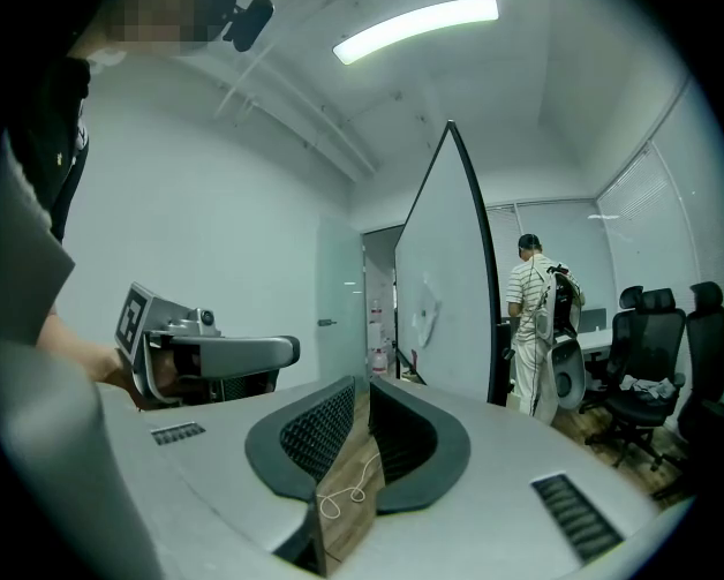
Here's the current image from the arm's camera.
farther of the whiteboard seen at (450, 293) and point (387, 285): Point (387, 285)
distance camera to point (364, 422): 1.56m
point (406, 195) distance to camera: 2.27m
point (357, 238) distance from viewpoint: 2.56m
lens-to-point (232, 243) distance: 1.25m
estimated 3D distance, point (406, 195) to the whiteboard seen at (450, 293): 2.28m
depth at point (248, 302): 1.35m
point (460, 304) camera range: 0.42m
